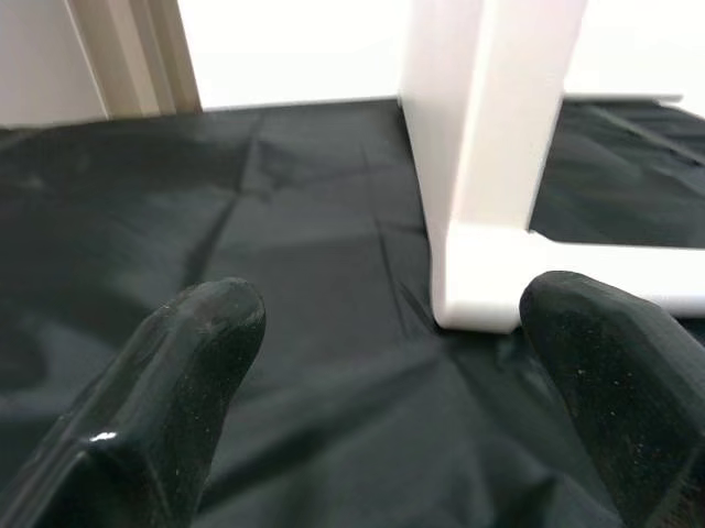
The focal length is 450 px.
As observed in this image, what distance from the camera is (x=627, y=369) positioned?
0.223 ft

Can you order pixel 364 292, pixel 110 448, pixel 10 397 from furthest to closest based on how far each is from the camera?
pixel 364 292, pixel 10 397, pixel 110 448

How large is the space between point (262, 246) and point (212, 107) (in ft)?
1.387

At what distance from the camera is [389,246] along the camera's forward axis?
309mm

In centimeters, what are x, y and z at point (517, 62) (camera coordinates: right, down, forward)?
(6.4, -8.0, 18.0)

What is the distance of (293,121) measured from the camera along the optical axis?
0.555 meters

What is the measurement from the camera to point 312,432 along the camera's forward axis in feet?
0.626

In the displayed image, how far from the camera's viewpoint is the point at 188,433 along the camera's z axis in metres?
0.068

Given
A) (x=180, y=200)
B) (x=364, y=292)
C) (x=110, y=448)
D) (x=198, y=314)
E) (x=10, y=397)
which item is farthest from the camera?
(x=180, y=200)

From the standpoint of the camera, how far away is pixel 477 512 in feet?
0.555

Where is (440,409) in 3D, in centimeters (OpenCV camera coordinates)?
(3.7, 6.7, 20.1)

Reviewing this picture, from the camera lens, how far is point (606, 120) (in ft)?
1.815

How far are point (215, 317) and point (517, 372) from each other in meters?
0.177

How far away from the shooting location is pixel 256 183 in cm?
40.8

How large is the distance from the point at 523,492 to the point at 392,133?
0.418 metres

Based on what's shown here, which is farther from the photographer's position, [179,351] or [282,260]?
[282,260]

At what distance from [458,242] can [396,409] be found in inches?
3.30

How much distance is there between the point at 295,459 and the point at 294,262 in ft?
0.464

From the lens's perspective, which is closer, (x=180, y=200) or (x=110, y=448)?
(x=110, y=448)

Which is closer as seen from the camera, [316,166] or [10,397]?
[10,397]

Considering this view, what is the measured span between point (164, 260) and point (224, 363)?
0.249m

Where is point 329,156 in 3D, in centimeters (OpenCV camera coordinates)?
(-2.8, -10.7, 45.7)

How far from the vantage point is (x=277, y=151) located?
47.4 centimetres
